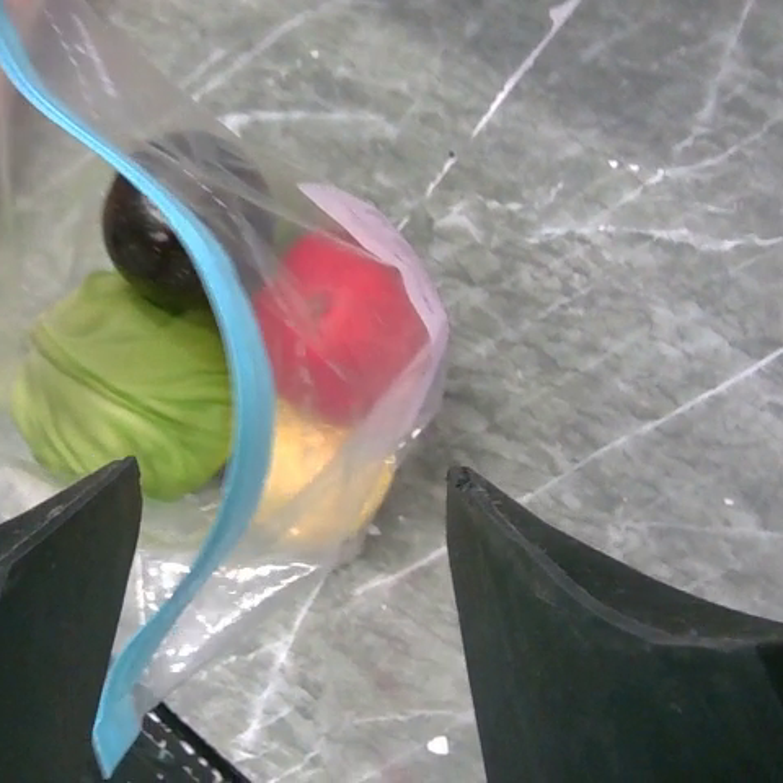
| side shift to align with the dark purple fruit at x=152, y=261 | left: 0.055 m |
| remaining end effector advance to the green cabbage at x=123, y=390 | 0.090 m |
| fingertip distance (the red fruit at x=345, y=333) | 0.110 m |
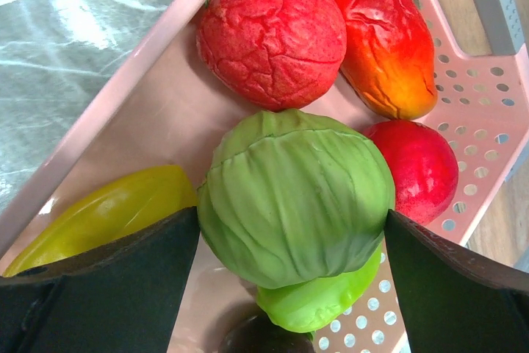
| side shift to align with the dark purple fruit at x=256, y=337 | left: 0.023 m |
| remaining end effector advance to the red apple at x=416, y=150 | 0.050 m |
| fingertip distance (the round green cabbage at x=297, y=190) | 0.038 m |
